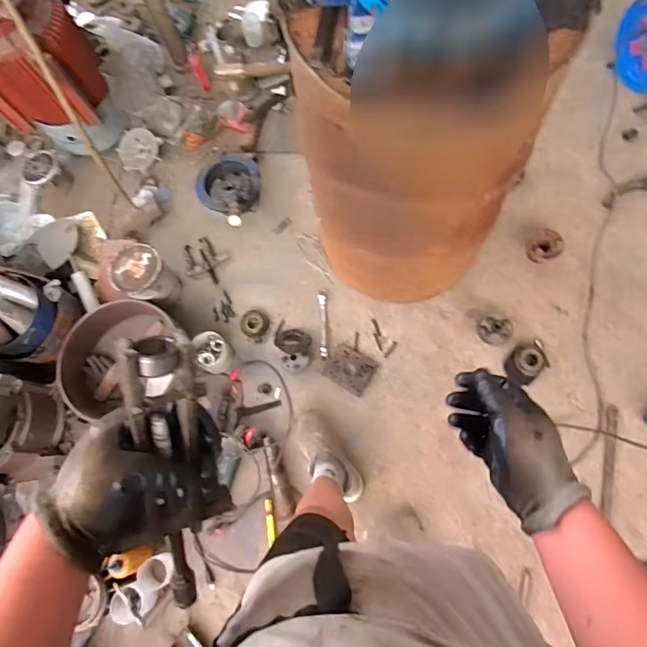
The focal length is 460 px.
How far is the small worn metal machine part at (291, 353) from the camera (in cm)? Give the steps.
Opposite edges: (293, 328), (293, 373)
Actual size ≈ 15.3 cm
Size in pixels = 373 − 328 = 45 px
Distance = focal length × actual size / size in pixels = 460 × 15.3 / 45 = 156.4 cm
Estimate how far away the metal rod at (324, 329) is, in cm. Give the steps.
Opposite edges: (322, 290), (324, 360)
Actual size ≈ 24.3 cm
Size in pixels = √((324 − 322)² + (360 − 290)²) = 70 px
Distance = focal length × actual size / size in pixels = 460 × 24.3 / 70 = 159.7 cm
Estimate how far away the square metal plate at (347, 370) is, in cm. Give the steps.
Opposite edges: (328, 354), (371, 381)
Actual size ≈ 16.9 cm
Size in pixels = √((371 − 328)² + (381 − 354)²) = 51 px
Distance = focal length × actual size / size in pixels = 460 × 16.9 / 51 = 152.4 cm
